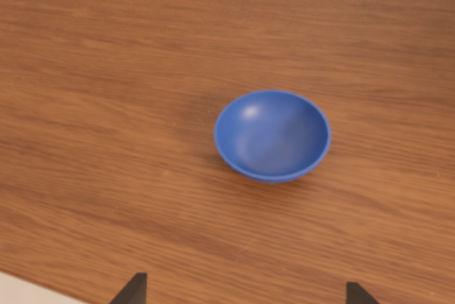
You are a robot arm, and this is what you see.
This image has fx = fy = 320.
What's the lateral misalignment of the bowl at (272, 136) relative to the jaws, in centimetres? Roughly is fine. Just the number. Count right as positive.
=> 4
In end-effector terms, how much left/right and up/down until the tool tip points at the spot at (253, 97), in centimetres? Roughly is fine. Just the number. Positive means right and down.
=> 2, -13
to point at the spot at (375, 82) how must the gripper move in left right and up down
(Unit: centimetres) Roughly is fine. Just the number. Use signs: + is right and down.
=> 17, -15
How much does the wrist need to advance for the fingertips to be even with the bowl, in centimetres? Roughly is fine. Just the number.
=> 20
In the direction the fingers point, how far is the spot at (35, 265) ahead of the jaws, in centimetres? Roughly is fine. Just the number.
=> 14
What is the remaining forward travel for the fingers to reach the spot at (375, 82), in centimetres? Roughly is fine. Just the number.
=> 24
How far must the jaws travel forward to reach the level of the spot at (253, 97), in centimetres? Roughly is fine. Just the number.
=> 20
